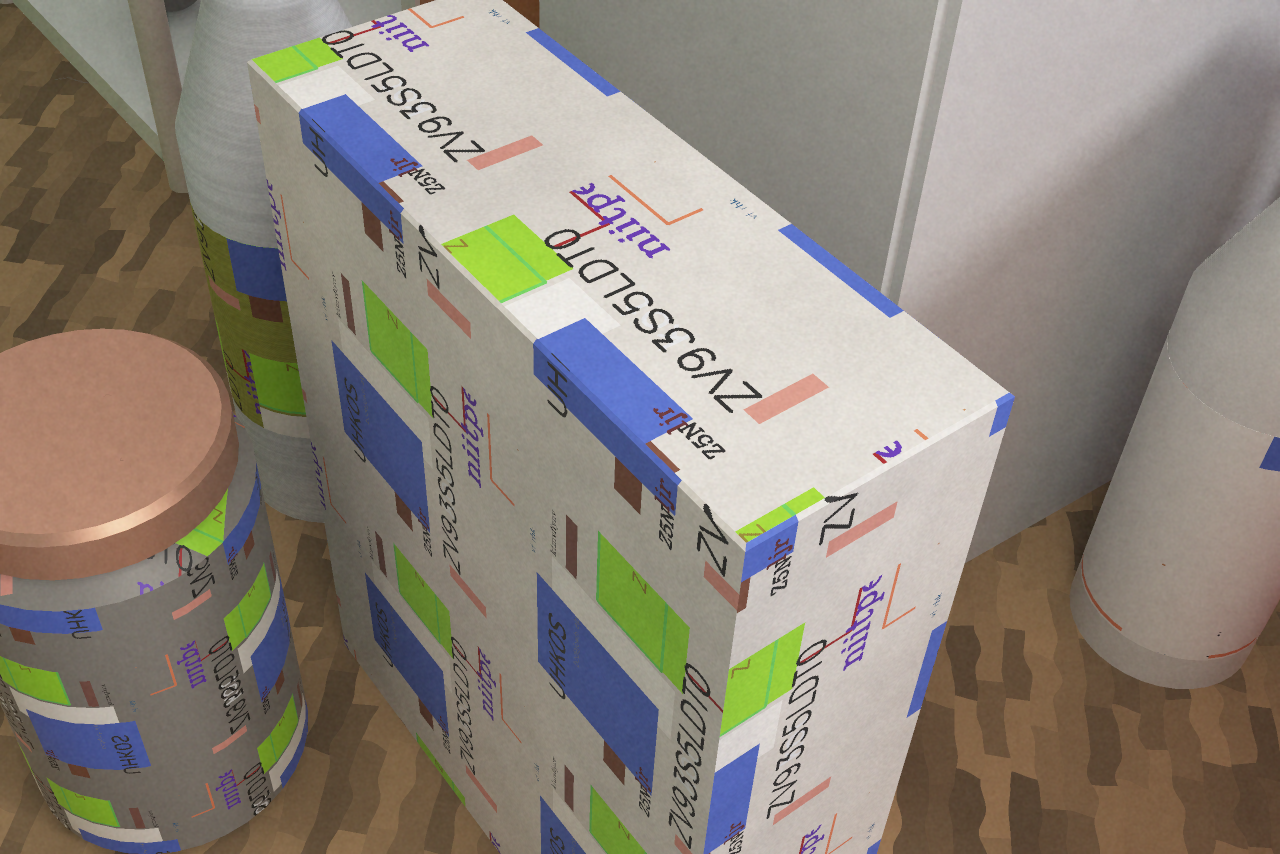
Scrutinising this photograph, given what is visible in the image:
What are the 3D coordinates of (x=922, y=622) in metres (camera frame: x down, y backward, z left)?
(0.038, -0.285, -0.054)

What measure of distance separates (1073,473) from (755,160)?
179mm

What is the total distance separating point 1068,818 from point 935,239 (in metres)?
0.178

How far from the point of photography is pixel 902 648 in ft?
0.942

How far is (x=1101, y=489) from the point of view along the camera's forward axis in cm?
51.7

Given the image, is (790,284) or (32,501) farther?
(32,501)

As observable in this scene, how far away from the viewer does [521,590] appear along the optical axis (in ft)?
1.015

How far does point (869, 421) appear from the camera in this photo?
0.797 ft

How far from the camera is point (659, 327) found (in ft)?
0.844

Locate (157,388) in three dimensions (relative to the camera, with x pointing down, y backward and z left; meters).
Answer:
(-0.009, -0.347, 0.112)

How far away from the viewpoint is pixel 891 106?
0.336 meters

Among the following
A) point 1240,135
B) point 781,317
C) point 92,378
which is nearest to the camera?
point 781,317

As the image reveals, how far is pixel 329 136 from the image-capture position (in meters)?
0.294

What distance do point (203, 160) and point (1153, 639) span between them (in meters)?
0.307

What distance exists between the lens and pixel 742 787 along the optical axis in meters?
0.279

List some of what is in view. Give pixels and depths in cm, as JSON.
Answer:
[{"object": "jar", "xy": [140, 594], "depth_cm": 32.9}]

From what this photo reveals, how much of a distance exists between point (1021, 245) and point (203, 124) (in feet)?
0.712

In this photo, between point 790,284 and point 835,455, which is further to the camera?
point 790,284
